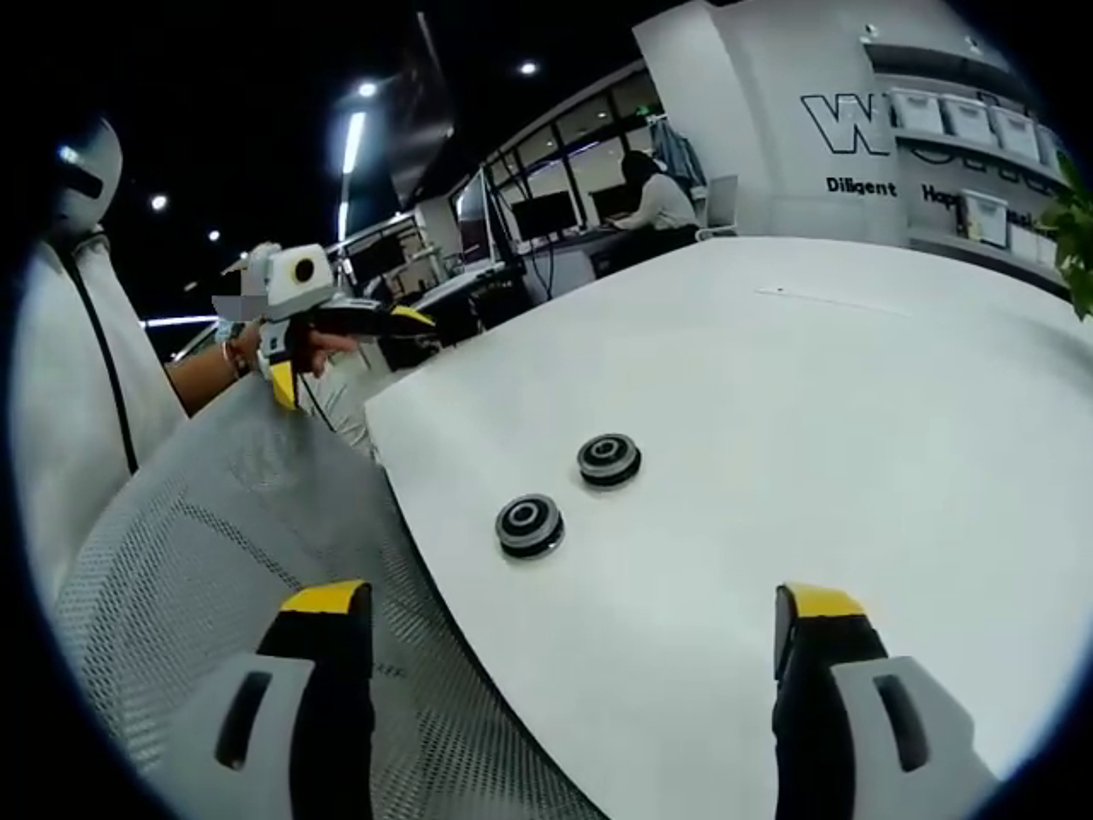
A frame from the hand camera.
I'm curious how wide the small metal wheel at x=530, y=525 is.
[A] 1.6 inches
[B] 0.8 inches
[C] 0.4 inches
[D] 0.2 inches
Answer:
[A]
